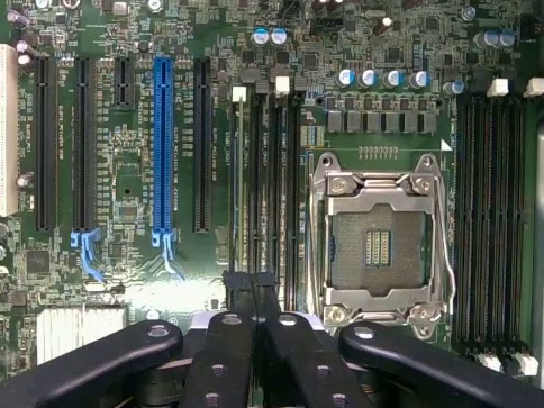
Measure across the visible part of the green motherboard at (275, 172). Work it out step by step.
True size ≈ 27.7 cm
Endpoints: (17, 179), (531, 167)
Size in pixels = √((531 − 17)² + (179 − 167)²) = 514 px
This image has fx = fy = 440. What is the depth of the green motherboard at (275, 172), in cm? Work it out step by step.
Distance from the camera = focal length × true size ÷ size in pixels = 440 × 27.7 ÷ 514 = 23.7 cm
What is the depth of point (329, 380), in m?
0.080
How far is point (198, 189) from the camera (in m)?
0.235
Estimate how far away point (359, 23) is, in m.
0.240
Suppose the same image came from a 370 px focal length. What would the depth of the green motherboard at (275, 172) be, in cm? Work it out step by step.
Distance from the camera = focal length × true size ÷ size in pixels = 370 × 27.7 ÷ 514 = 19.9 cm
